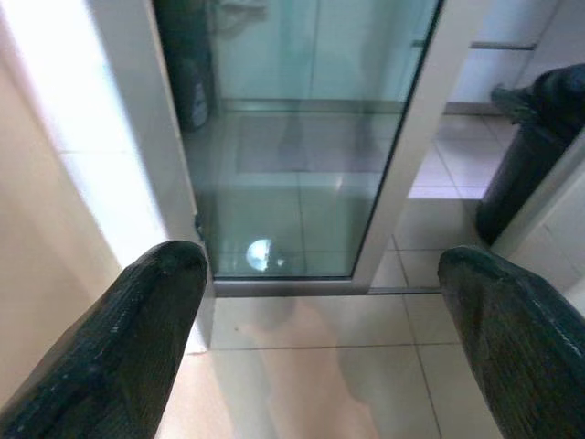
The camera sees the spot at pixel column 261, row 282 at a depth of 91.1 centimeters.
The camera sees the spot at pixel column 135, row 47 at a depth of 36.7 centimeters.
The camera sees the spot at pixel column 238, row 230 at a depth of 83.7 centimeters.
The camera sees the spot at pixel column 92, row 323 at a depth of 6.4 centimeters.
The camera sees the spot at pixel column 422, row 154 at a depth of 63.8 centimeters.
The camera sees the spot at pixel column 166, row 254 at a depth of 8.6 centimeters.
